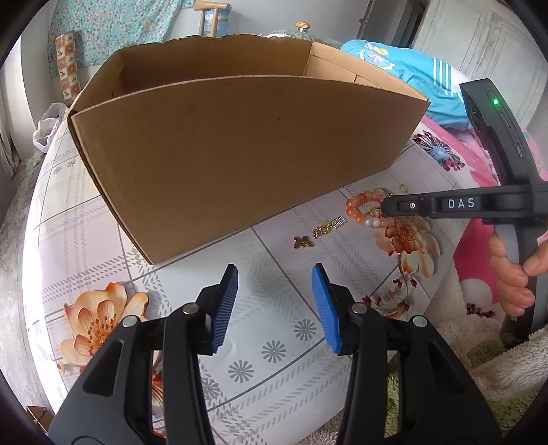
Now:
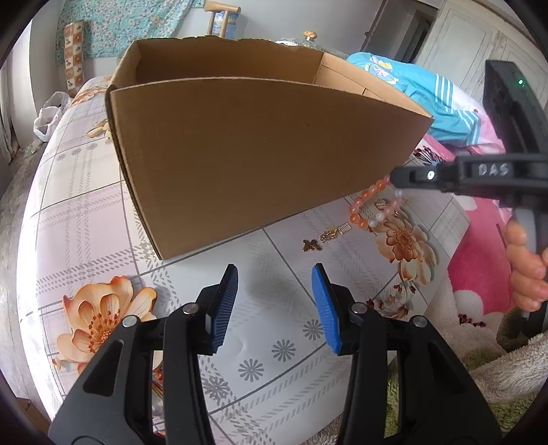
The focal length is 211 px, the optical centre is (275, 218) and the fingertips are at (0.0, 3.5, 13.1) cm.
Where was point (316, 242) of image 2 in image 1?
[307, 239]
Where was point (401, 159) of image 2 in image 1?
[399, 145]
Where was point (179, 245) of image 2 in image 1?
[167, 250]
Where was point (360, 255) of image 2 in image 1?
[355, 250]
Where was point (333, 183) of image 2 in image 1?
[322, 177]
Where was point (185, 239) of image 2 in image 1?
[172, 243]
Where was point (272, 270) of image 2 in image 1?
[261, 270]
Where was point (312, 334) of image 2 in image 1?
[303, 334]
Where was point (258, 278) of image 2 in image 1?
[247, 279]
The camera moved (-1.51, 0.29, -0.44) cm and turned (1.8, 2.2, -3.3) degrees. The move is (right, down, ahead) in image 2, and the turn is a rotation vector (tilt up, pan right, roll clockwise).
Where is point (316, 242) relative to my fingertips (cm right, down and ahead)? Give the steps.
Match in image 1: (307, 239)
Lens distortion: small
Corrected for the turn = (307, 239) rotated by (-1.8, -2.2, 3.3) degrees = (297, 247)
Shift in x = 297 − 316 = -19 px
Pixels from centre = 297 − 275 = 22 px
Depth = (focal length × move right − pixels from centre × move ahead) / shift = (211 × (-1.51) − 22 × (-0.44)) / (-19) = (-318.61 − (-9.68)) / (-19) = -308.93 / (-19) = 16.3 cm
Right of the camera = (x − centre x) × depth / focal length = (316 − 275) × 16.3 / 211 = 3.2 cm
Down from the camera = (y − centre y) × depth / focal length = (242 − 218) × 16.3 / 211 = 1.9 cm
Offset = (right, down, depth) − fingertips = (3.2, 1.9, 16.3) − (0.0, 3.5, 13.1) = (3.2, -1.6, 3.2) cm
Would the fingertips close on that exact spot? no
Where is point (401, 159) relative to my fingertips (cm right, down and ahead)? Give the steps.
Match in image 1: (399, 145)
Lens distortion: too large to triangulate
Depth ≈ 21.1 cm
Right of the camera ≈ 15.1 cm
Down from the camera ≈ -7.0 cm
Offset = (right, down, depth) − fingertips = (15.1, -7.0, 21.1) − (0.0, 3.5, 13.1) = (15.1, -10.5, 8.0) cm
Would the fingertips close on that exact spot? no
